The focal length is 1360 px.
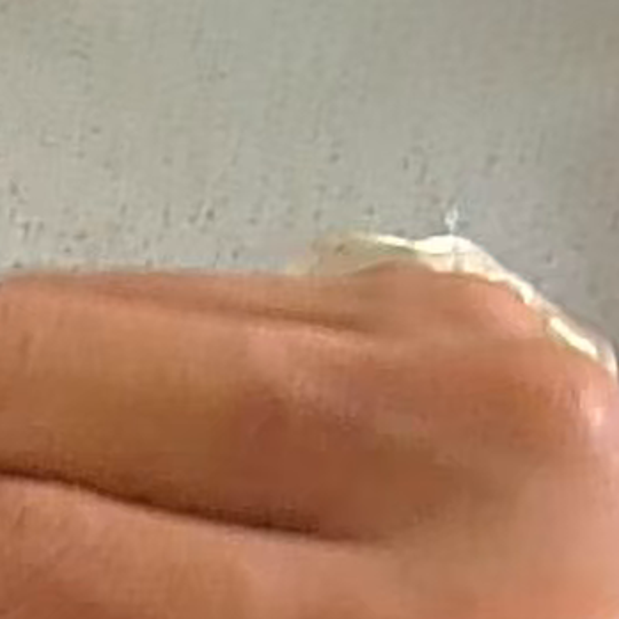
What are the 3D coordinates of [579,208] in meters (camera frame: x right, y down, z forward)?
(0.050, -0.019, 0.263)

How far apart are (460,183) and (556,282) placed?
26 mm

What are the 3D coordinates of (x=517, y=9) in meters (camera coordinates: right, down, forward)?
(0.044, -0.063, 0.288)

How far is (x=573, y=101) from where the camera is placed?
0.276 meters

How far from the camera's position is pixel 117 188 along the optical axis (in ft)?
0.854

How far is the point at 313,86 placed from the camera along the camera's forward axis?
27.4cm

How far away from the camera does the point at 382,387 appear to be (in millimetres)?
116

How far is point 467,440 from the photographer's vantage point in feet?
0.369

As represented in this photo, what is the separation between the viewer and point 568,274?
257mm

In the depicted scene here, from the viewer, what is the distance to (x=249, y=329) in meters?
0.120

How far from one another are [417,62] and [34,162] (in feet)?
0.265

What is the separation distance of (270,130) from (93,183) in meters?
0.037

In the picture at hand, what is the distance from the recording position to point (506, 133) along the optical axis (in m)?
0.271

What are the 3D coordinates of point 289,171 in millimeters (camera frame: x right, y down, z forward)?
(-4, -27, 263)

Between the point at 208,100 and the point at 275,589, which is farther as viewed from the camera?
the point at 208,100

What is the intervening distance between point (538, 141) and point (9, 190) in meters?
0.104

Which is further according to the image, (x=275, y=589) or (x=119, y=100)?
(x=119, y=100)

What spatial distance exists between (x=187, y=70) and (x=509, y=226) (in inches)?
2.82

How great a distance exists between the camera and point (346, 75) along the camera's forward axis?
275mm
